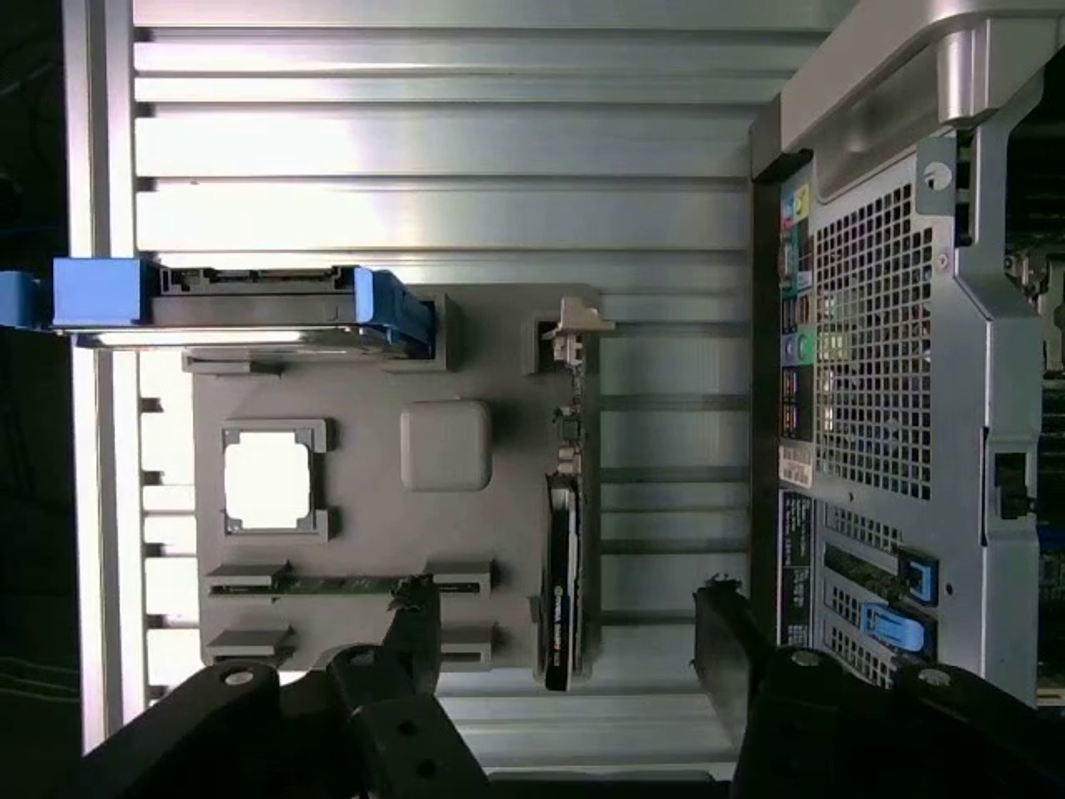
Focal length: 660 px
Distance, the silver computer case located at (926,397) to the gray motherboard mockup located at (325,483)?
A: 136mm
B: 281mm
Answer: B
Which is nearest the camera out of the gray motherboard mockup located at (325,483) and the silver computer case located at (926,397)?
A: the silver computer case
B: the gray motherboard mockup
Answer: A
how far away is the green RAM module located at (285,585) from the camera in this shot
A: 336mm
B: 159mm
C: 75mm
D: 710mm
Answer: A
